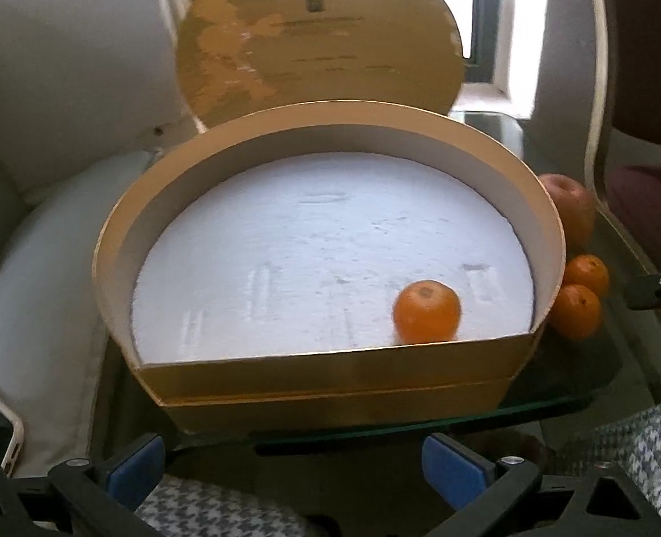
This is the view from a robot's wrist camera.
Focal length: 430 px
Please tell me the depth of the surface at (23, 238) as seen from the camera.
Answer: 44.9 centimetres or so.
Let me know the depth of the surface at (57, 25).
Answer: Roughly 43.3 centimetres.
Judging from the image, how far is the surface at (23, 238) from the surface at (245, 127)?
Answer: It comes to 32.0 centimetres.
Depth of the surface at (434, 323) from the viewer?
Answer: It's roughly 27.1 centimetres from the lens.
